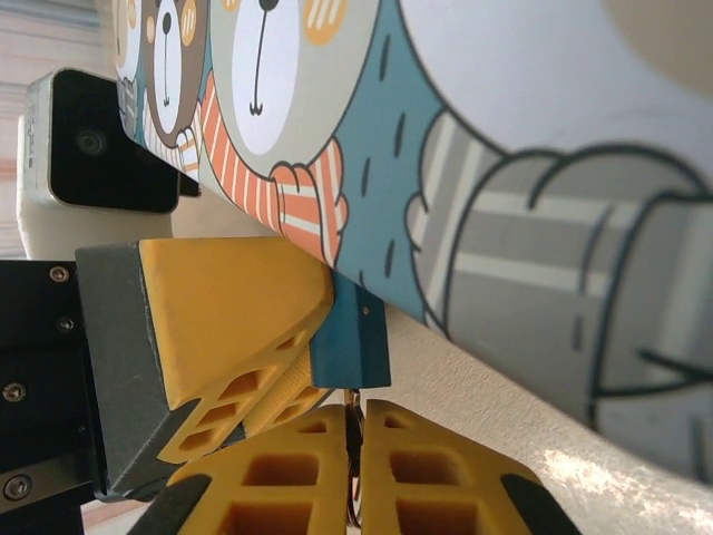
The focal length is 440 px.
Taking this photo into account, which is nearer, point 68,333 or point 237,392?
point 237,392

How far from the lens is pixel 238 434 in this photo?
0.373 feet

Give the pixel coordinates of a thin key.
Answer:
(354, 447)

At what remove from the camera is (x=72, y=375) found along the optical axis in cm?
11.5

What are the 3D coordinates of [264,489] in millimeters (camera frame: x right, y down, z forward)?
(-12, 31, 61)

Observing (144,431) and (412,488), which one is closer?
(412,488)

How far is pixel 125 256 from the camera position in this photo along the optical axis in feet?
0.30

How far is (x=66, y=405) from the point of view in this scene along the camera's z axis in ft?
0.37

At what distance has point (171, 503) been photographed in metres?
0.06

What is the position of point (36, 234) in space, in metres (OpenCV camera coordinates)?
(-0.101, -0.010, 0.139)

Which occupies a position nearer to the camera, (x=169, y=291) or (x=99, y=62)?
(x=169, y=291)

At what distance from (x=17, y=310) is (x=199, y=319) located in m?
0.06

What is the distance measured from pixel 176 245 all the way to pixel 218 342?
0.84 inches

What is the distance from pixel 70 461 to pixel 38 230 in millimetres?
72

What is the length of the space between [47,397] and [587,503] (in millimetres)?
136

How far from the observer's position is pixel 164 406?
0.265ft

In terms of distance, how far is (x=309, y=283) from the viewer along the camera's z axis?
0.09m

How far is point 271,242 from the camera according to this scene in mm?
87
